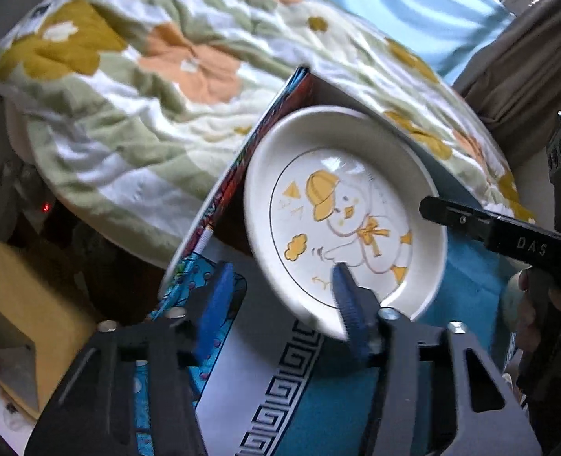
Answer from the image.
[request] Estimate, in the real 3D scene, the distance from point (376, 85) to point (210, 247). Use millimetres. A rough figure will do. Reply in plain English.
[reply] Measured point to point, point (376, 85) and point (210, 247) are 669 millimeters apart.
[request] Point (210, 247) or point (376, 85), which one's closer? Reply in plain English.
[reply] Comparing point (376, 85) with point (210, 247), the nearer to the camera is point (210, 247).
[request] dist point (251, 213) to point (258, 83), in millimetres? A rough figure will do. Reply in plain English.
[reply] The actual distance between point (251, 213) and point (258, 83) is close to 435 millimeters.
[request] What's the depth of point (338, 12) in this frame, in millimetres? A rough figure will do. Reply in plain English.
[reply] Point (338, 12) has a depth from the camera of 605 millimeters.
[request] Range to point (265, 320), in millimetres? A rough figure will do. Reply in plain English.
[reply] The distance between the camera and point (265, 320) comes out to 146 millimeters.
[request] Does point (258, 83) fall at a range of less than 200 millimeters from the camera?
[reply] No
[request] How far does the camera sit from point (274, 41), in millimetres? A rough figure will do. Reply in plain English.
[reply] Measured from the camera, point (274, 41) is 484 millimeters away.
